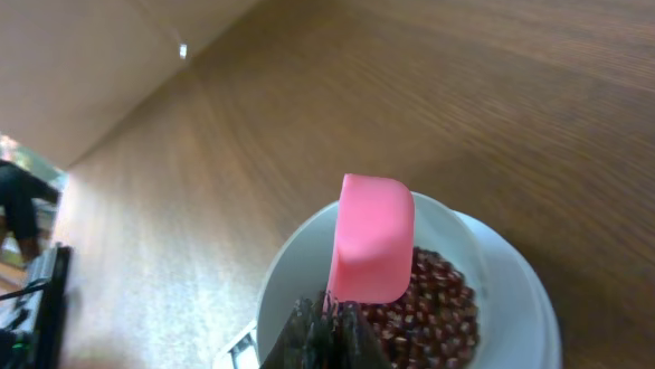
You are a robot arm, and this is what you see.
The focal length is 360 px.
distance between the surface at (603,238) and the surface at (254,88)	19.5 in
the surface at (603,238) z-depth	8.2 in
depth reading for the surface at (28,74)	29.2 in
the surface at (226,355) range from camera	11.0 in
